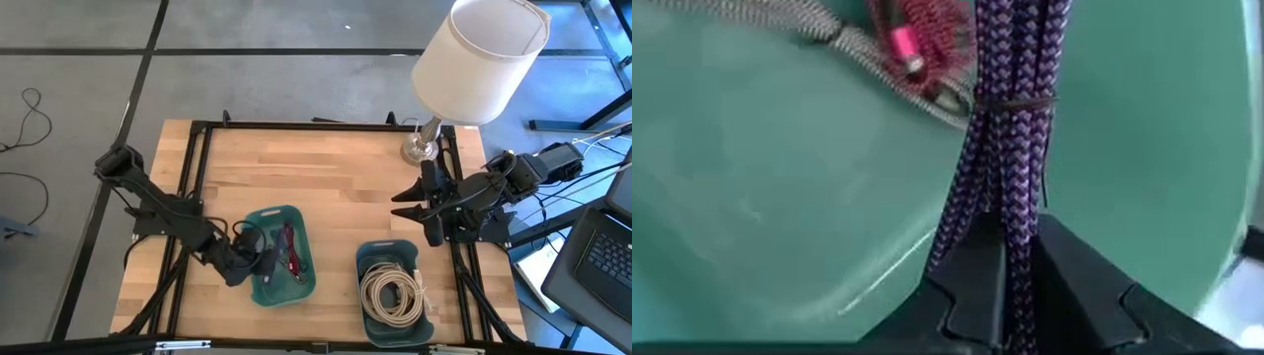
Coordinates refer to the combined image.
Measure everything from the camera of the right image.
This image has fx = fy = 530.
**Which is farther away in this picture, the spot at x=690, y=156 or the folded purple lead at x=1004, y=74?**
spot at x=690, y=156

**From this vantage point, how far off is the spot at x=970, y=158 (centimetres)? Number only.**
9.8

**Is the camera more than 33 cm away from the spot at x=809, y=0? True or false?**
false

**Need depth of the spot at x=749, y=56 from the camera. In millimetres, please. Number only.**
189

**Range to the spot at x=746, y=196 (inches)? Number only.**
7.9

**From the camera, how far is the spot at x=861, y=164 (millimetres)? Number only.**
231

